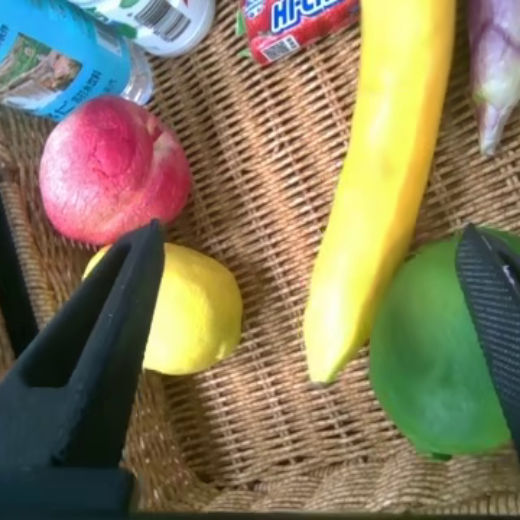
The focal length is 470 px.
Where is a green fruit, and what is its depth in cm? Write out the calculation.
Location: (436, 354)
Edges: (403, 265), (451, 454)
Size in pixels = √((451 − 403)² + (454 − 265)²) = 195 px
True size ≈ 6.9 cm
Distance = focal length × true size / size in pixels = 470 × 6.9 / 195 = 16.6 cm
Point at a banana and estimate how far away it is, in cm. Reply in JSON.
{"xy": [383, 159], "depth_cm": 18.4}
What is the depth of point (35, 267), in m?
0.220
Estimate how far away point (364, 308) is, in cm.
19.1
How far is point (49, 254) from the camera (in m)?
0.228
